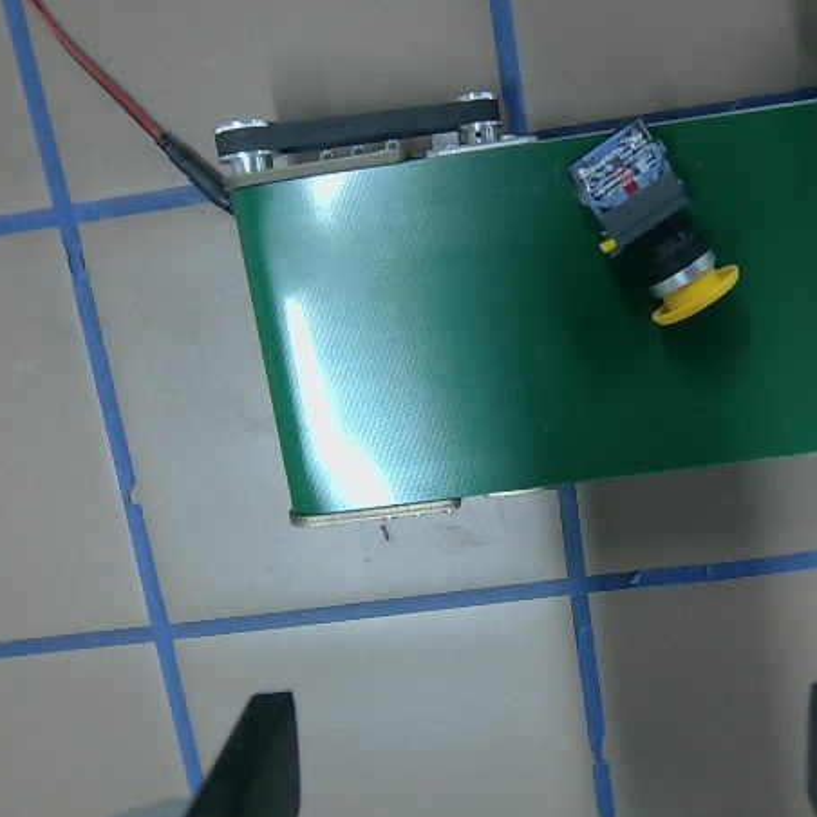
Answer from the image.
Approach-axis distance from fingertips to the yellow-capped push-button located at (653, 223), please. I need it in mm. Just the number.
185
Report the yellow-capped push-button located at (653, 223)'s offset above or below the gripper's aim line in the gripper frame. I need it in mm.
up by 110
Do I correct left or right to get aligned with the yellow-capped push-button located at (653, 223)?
right
